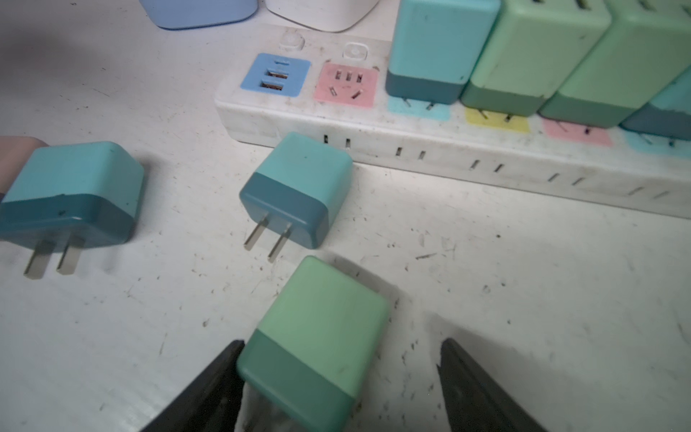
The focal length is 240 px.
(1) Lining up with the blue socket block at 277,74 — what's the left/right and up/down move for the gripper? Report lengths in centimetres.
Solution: Left by 3.9 cm, up by 9.1 cm
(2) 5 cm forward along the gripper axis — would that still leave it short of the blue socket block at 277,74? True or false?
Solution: True
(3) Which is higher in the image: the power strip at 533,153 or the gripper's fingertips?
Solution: The power strip at 533,153
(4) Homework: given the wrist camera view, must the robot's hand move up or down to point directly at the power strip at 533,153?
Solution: Up
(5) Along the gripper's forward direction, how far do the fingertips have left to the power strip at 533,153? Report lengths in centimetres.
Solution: ~6.0 cm
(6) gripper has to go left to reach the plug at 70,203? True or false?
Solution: True
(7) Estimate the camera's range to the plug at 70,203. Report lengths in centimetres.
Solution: ~10.5 cm
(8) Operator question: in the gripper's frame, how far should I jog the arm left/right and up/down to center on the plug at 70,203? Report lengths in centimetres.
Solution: Left by 11.7 cm, up by 4.3 cm
